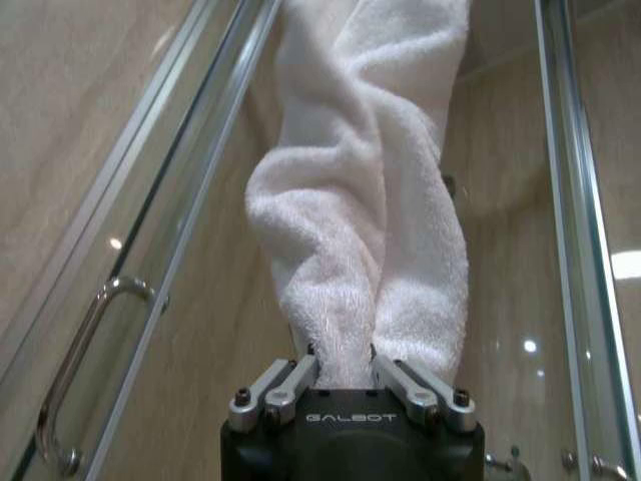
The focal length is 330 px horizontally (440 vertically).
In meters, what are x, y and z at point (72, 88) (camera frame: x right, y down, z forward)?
(-0.560, -0.253, 0.717)

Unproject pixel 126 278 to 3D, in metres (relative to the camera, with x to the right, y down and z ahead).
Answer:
(-0.229, 0.031, 0.373)

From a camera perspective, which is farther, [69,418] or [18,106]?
[18,106]

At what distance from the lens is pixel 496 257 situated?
3.261 feet

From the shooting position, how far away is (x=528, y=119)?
112.7 centimetres

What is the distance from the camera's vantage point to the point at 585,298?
0.425 meters

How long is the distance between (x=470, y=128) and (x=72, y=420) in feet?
4.392

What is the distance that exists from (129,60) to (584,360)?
3.338 ft

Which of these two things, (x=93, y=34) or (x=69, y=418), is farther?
(x=93, y=34)

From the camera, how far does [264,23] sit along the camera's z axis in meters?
0.555

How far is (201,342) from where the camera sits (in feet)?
2.956

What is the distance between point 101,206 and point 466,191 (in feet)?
3.591

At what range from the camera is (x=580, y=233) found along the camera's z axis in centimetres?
46.9

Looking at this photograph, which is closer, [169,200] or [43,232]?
[169,200]

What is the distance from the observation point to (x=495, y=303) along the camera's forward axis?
935mm

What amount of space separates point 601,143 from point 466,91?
1.769ft

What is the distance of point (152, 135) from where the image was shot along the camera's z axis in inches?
32.28

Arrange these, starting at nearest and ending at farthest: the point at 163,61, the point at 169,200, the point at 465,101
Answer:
the point at 169,200, the point at 163,61, the point at 465,101

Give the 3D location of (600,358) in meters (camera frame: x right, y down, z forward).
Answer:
(0.343, 0.109, 0.406)

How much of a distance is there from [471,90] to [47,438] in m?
1.494

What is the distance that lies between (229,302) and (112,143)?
0.434 meters

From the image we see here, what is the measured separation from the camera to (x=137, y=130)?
2.559 ft

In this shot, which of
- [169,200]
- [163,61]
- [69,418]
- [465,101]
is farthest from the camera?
[465,101]
